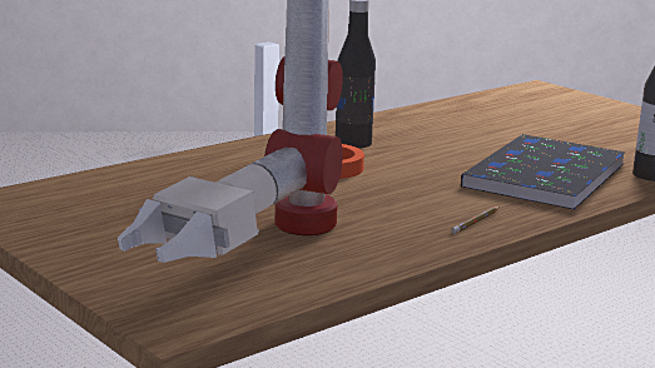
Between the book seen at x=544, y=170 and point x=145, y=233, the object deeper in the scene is the book seen at x=544, y=170.
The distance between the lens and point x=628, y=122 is 1.96 meters.
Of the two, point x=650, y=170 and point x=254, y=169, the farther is point x=650, y=170.
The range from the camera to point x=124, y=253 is 1.32 meters.
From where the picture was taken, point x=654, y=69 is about 1.62 meters away.
